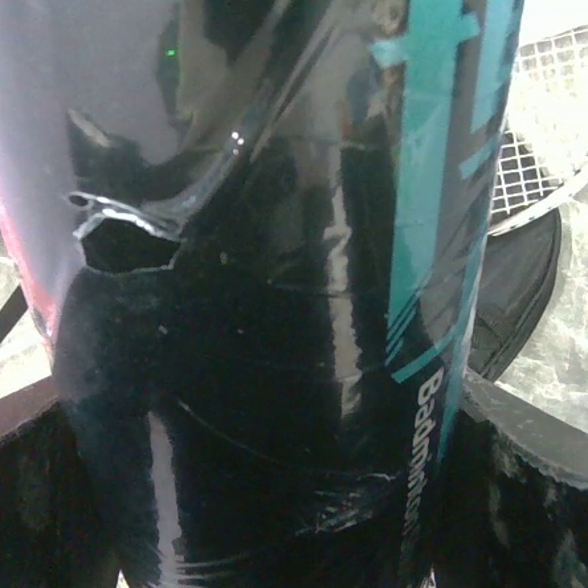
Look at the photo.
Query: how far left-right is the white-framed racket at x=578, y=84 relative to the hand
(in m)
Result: right: 0.154 m
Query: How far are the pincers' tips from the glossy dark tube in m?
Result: 0.103 m
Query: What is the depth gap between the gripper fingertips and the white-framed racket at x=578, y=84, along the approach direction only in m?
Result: 0.199 m
